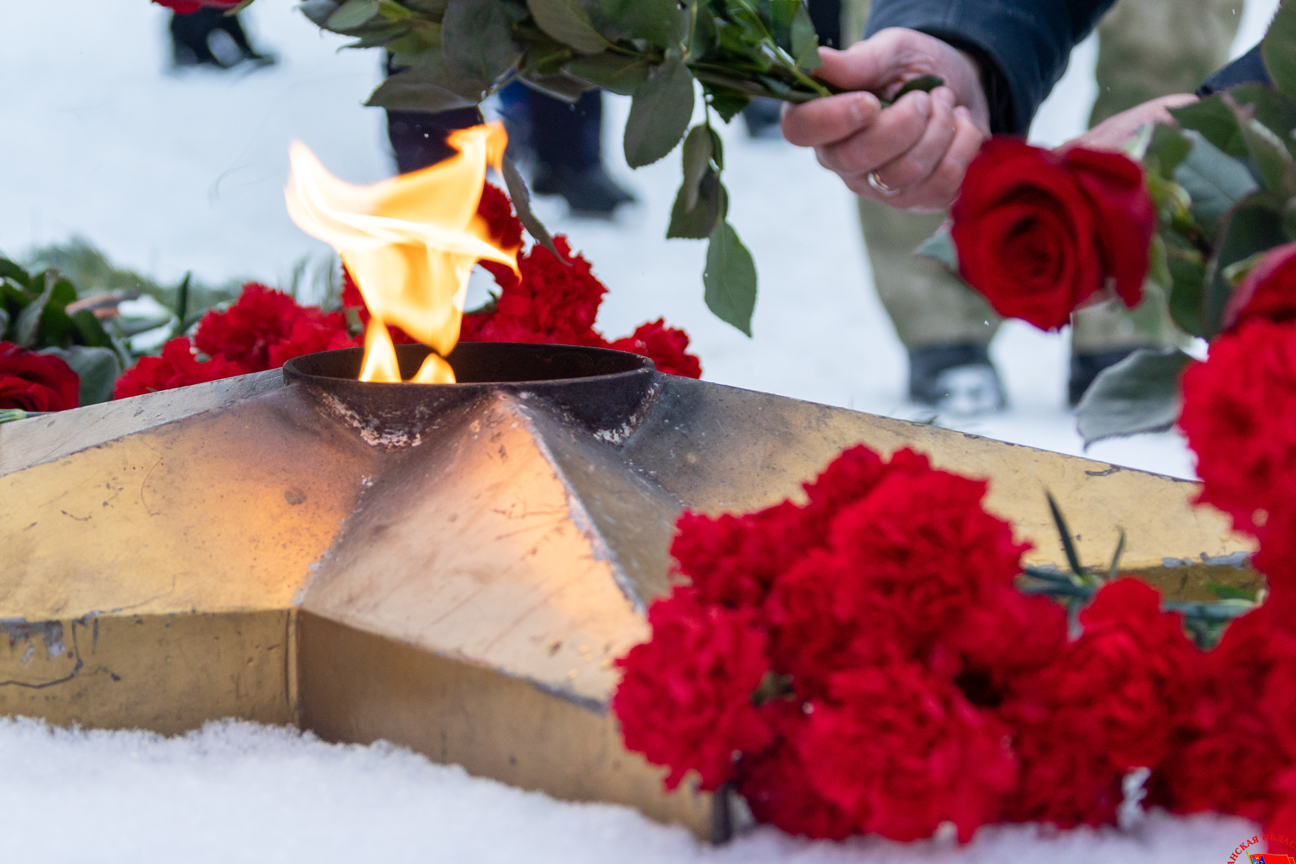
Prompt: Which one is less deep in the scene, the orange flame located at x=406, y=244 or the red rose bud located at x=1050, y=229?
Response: the red rose bud

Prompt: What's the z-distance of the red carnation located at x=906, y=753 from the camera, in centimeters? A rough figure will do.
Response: 77 centimeters

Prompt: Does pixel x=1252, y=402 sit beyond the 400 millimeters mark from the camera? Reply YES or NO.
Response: YES

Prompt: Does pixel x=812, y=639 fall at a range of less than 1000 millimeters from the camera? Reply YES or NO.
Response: YES

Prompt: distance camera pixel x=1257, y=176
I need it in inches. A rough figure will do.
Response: 32 inches

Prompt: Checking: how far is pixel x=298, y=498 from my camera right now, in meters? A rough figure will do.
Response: 0.97 meters

